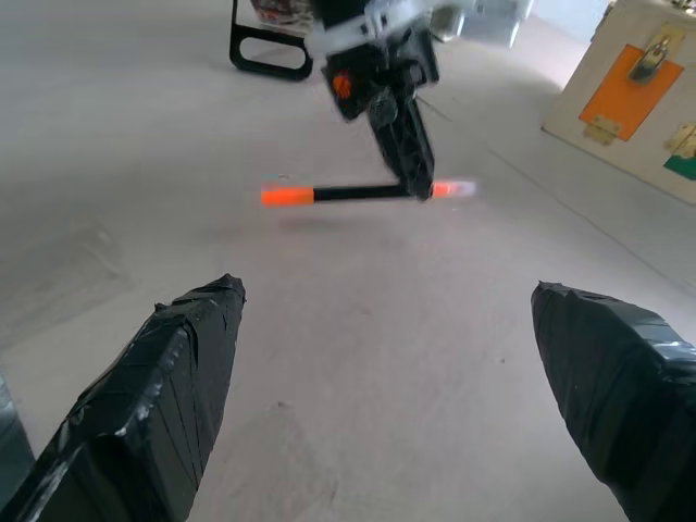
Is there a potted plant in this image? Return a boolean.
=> false
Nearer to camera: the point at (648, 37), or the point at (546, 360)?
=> the point at (546, 360)
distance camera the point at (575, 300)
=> 8 centimeters
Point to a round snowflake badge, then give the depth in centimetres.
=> not in this picture
